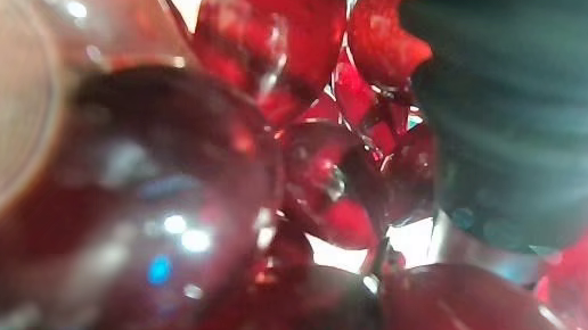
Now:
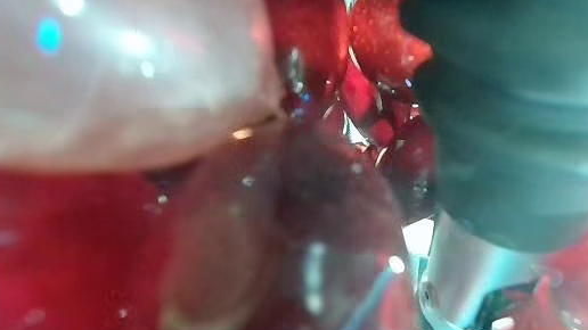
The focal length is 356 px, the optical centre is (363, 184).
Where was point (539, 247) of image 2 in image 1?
moved
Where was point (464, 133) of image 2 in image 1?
on the gripper
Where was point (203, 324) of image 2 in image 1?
out of view
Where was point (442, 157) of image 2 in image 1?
on the gripper
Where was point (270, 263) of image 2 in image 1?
out of view
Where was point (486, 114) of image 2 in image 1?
on the gripper
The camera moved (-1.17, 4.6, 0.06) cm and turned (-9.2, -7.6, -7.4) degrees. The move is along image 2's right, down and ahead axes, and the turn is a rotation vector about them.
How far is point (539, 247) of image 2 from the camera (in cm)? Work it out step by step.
Same point in image 1: it moved, so can't triangulate
Depth ~ 7.6 cm
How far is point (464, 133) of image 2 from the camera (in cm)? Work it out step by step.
Same point in image 1: it moves with the camera, so can't triangulate
Depth ~ 6.9 cm
